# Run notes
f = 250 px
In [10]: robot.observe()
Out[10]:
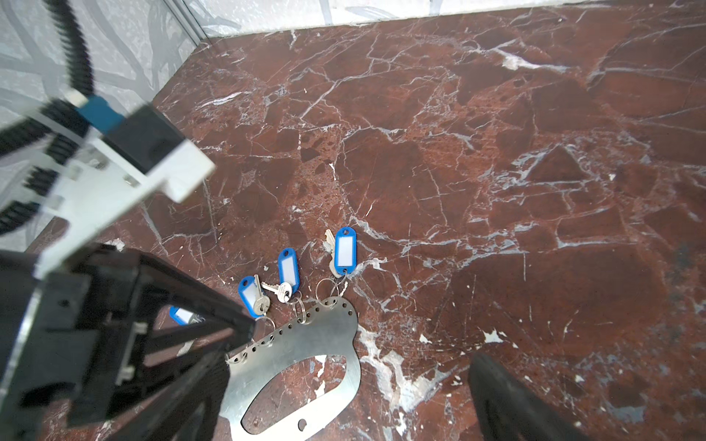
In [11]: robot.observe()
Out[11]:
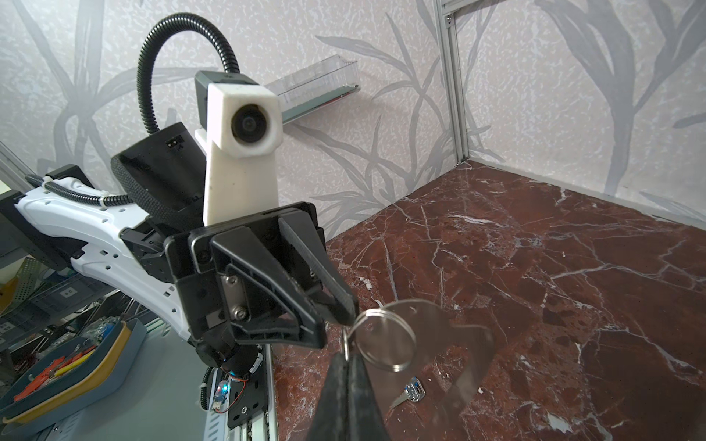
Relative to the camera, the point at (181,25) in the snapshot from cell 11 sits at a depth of 13 cm.
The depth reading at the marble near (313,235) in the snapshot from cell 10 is 27 cm.
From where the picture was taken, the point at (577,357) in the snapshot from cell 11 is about 32 cm away.
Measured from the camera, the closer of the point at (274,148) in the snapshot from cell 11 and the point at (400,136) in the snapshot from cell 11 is the point at (274,148) in the snapshot from cell 11.
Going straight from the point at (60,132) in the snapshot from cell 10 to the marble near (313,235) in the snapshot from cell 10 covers 19 cm.
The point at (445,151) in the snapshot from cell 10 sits 27 cm from the camera.
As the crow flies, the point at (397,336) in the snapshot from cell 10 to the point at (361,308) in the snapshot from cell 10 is 4 cm.
